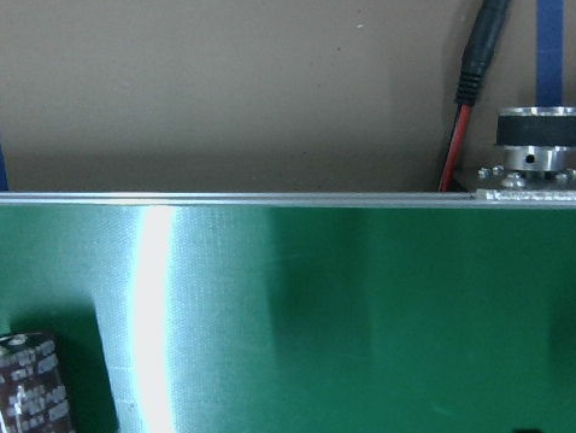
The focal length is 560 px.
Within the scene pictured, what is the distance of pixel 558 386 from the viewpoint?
170 mm

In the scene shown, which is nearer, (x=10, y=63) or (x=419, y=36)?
(x=419, y=36)

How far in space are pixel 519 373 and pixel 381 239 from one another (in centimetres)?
6.1

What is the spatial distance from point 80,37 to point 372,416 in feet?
0.634

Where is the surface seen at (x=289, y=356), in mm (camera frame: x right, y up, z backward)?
(1, -46, -182)

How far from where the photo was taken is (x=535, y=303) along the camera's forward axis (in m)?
0.166

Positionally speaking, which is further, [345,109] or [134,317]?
[345,109]

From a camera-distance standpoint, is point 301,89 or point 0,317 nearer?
point 0,317

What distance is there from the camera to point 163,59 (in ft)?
0.781

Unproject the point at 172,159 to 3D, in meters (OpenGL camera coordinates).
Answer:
(-0.050, 0.025, -0.244)

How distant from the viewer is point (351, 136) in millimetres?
232

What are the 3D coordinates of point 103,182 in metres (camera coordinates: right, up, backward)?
(-0.082, 0.015, -0.251)

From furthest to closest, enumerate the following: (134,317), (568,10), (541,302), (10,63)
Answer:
(10,63)
(568,10)
(134,317)
(541,302)

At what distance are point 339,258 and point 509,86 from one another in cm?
10.7

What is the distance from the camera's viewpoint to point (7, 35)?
246 mm

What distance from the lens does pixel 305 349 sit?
18.0 cm

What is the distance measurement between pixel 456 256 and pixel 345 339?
4.4 cm

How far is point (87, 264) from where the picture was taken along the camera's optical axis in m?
0.187

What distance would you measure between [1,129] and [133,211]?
0.113m

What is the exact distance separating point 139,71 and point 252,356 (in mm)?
132

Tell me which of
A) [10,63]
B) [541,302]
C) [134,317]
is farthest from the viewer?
[10,63]

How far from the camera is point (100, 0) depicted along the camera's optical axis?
238 mm

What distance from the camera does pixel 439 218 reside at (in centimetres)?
16.6
